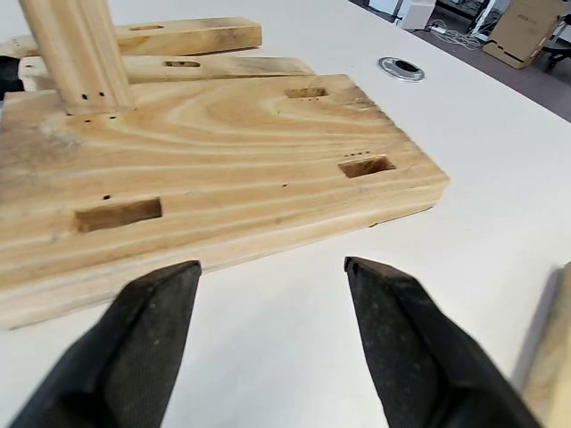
Tell me if the point at (57, 155) is beyond 200 mm from the camera.
A) Yes B) No
B) No
Tell me: the point at (285, 126) or the point at (352, 96), which is nearer the camera?
A) the point at (352, 96) B) the point at (285, 126)
B) the point at (285, 126)
From where the camera is, is the point at (224, 147) the more distant one compared to the point at (139, 218)?
A) Yes B) No
A) Yes
